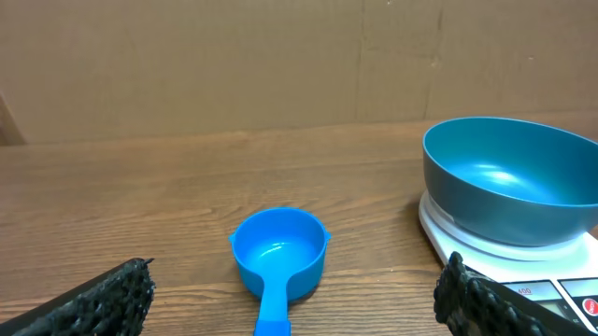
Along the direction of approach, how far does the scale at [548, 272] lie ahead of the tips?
The scale is 12.7 cm ahead.

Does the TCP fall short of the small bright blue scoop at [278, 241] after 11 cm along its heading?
Yes.

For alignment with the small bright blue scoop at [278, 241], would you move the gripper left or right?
I'm going with left.

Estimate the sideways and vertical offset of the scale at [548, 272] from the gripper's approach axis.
Move 21.9 cm right and 12.5 cm down.

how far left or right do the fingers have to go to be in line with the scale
21.9 cm right.

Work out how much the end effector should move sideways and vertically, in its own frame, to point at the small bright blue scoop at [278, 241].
Go 2.2 cm left and 13.7 cm down.

